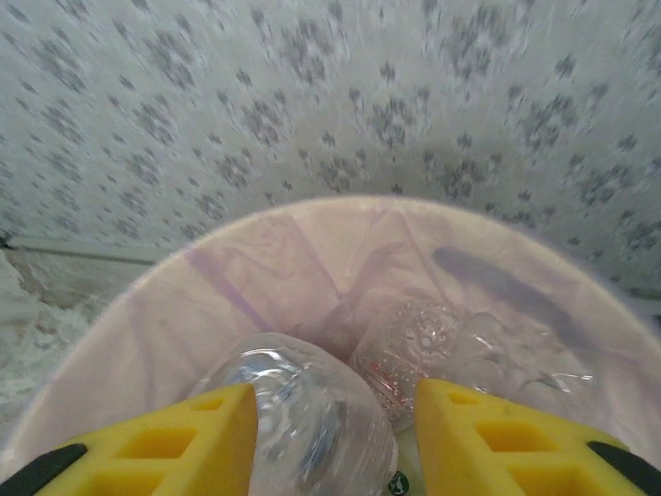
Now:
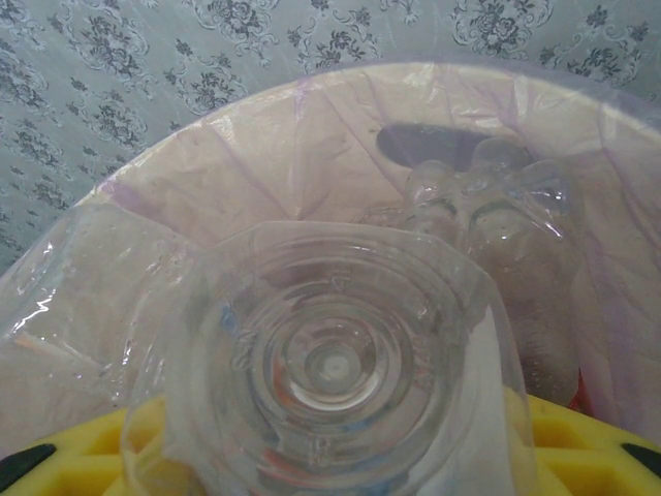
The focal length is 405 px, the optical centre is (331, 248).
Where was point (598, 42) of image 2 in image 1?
[622, 161]
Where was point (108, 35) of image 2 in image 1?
[172, 50]
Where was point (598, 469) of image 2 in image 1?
on the gripper
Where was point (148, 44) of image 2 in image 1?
[209, 67]
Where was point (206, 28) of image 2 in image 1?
[271, 67]
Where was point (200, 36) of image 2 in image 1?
[264, 72]
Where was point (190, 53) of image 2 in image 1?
[249, 83]
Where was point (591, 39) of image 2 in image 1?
[617, 158]
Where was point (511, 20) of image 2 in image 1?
[555, 127]
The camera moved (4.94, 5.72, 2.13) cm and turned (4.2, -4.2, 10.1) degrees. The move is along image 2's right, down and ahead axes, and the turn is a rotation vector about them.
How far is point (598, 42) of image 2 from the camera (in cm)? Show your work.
In image 1: (622, 161)
Lens distortion: small
Without the rotation = (622, 161) rotated by (-4.2, 4.2, -10.1) degrees = (645, 134)
Parallax in y = 134 - 42 = 92 px
Pixels from centre = 134 - 248 = -114 px
Depth = (focal length * move down - pixels from centre * move ahead) / parallax = (405 * 5.72 - (-114) * 2.13) / 92 = (2316.6 - (-242.82)) / 92 = 2559.42 / 92 = 27.8 cm
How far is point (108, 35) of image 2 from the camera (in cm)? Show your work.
In image 1: (172, 50)
Lens distortion: small
Without the rotation = (172, 50) rotated by (-4.2, 4.2, -10.1) degrees = (182, 117)
Parallax in y = 117 - 35 = 82 px
Pixels from centre = 117 - 248 = -131 px
Depth = (focal length * move down - pixels from centre * move ahead) / parallax = (405 * 5.72 - (-131) * 2.13) / 82 = (2316.6 - (-279.03)) / 82 = 2595.63 / 82 = 31.7 cm
